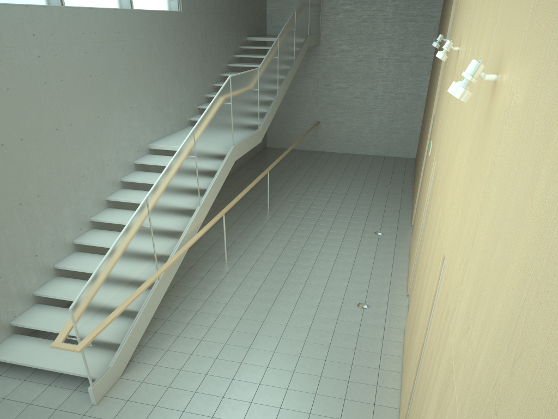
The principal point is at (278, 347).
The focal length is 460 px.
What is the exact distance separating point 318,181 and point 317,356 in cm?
755

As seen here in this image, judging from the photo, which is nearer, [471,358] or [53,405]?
[471,358]

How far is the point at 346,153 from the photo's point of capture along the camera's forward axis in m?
14.4

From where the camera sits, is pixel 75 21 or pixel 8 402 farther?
pixel 75 21

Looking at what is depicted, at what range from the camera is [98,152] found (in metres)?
6.76

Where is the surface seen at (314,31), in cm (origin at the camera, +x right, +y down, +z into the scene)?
(94, -835, 1221)

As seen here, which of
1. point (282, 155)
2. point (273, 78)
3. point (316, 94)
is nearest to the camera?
point (273, 78)

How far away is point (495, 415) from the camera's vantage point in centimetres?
139

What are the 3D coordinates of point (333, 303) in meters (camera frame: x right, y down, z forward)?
(0.80, -0.66, 6.78)

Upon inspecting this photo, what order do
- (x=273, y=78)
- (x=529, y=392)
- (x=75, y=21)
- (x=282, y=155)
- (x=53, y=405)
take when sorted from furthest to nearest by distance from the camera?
(x=282, y=155) → (x=273, y=78) → (x=75, y=21) → (x=53, y=405) → (x=529, y=392)

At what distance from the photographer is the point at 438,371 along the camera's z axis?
2641 millimetres

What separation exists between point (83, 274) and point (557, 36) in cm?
663

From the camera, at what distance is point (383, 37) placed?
41.3ft

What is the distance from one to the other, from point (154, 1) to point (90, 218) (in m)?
3.93

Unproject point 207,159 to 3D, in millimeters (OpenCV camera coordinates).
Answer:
(-1049, -2758, 6776)

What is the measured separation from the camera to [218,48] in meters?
10.2

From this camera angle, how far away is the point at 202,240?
860cm

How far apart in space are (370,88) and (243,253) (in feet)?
27.7

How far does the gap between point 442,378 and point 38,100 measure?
5.73 meters

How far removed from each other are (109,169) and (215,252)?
6.92ft

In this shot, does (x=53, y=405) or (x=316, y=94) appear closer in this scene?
(x=53, y=405)

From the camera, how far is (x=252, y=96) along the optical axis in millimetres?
8233

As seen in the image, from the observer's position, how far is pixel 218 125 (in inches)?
275
